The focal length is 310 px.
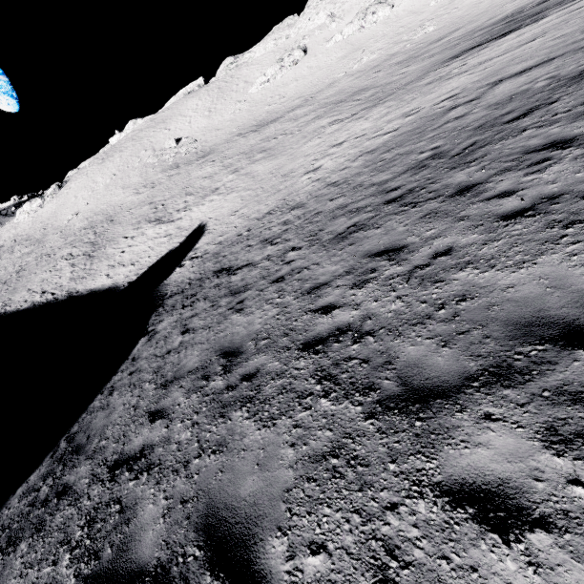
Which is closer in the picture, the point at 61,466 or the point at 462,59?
the point at 61,466

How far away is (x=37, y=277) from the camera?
35.5 meters

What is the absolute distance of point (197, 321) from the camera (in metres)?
10.6

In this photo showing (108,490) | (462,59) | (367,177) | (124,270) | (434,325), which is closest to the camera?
(434,325)

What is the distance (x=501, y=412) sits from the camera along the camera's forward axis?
2811 mm

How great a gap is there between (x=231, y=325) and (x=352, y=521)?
20.1 ft

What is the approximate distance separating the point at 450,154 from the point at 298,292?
22.1 feet

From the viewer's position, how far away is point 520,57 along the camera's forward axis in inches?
551

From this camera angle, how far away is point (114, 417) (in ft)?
24.4

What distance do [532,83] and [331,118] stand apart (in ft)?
71.4

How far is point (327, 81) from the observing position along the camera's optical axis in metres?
47.3

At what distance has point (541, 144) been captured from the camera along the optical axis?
22.6ft

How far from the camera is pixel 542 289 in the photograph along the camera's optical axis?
3740 mm

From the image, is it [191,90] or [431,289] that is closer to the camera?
[431,289]

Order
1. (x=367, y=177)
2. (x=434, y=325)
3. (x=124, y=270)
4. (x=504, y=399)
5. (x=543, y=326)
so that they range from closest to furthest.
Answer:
1. (x=504, y=399)
2. (x=543, y=326)
3. (x=434, y=325)
4. (x=367, y=177)
5. (x=124, y=270)

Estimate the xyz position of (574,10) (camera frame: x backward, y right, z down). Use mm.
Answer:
(-16288, 15005, -14926)

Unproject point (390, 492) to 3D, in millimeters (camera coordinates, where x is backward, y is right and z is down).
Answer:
(-2741, 879, 1795)

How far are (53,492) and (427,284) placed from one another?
7.99 metres

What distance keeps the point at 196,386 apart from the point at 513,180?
7.87m

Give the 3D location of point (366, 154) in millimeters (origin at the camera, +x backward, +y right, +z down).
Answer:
(-16102, 3926, -7267)

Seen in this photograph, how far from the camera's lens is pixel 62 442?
25.8 feet

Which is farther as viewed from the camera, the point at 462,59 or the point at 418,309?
the point at 462,59

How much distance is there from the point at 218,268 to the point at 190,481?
41.0 ft
